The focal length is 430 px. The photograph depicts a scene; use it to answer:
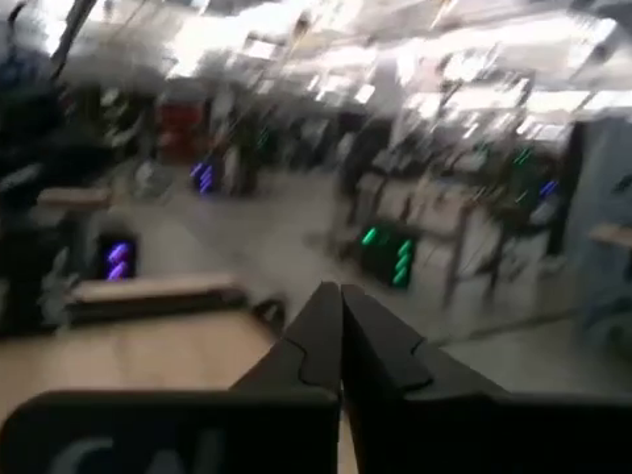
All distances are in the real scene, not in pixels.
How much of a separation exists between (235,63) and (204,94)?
491 millimetres

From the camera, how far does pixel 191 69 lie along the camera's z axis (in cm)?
472.6

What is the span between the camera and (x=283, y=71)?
16.069ft

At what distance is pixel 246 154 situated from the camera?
5073 millimetres

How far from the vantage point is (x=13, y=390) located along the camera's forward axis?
50.5 centimetres

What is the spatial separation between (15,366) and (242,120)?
4.720 m

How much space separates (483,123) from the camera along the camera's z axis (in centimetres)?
384.1

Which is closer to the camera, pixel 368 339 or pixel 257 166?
pixel 368 339

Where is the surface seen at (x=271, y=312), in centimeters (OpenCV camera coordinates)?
(-8.3, 14.1, 79.5)

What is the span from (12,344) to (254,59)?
15.682 feet

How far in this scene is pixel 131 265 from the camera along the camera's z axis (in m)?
2.492

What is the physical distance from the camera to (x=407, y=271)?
332.3 centimetres

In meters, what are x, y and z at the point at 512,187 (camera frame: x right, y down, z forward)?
(1.677, -0.423, 3.679)

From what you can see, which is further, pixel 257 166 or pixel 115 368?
pixel 257 166

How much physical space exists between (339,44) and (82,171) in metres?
4.846

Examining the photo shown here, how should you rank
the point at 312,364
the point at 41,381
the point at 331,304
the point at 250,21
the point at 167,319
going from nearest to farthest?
the point at 312,364 → the point at 331,304 → the point at 41,381 → the point at 167,319 → the point at 250,21

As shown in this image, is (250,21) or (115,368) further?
(250,21)

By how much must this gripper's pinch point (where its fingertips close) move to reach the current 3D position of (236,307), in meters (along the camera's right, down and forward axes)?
(-0.164, 0.121, 0.727)

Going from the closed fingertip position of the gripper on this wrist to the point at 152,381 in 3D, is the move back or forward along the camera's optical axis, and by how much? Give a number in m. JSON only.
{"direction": "forward", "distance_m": 0.451}

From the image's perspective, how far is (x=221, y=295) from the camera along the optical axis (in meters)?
0.843

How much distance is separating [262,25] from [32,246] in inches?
190.17

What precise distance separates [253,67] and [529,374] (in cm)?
411.8

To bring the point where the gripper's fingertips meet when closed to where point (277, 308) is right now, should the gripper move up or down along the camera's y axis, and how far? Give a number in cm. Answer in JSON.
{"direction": "down", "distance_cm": 11.8}

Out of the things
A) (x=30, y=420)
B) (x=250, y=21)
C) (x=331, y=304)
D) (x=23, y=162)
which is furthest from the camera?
(x=250, y=21)

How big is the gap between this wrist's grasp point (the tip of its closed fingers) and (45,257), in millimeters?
658

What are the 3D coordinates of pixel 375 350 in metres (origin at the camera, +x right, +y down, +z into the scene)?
(0.010, 0.019, 0.071)

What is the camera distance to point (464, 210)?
3.145 m
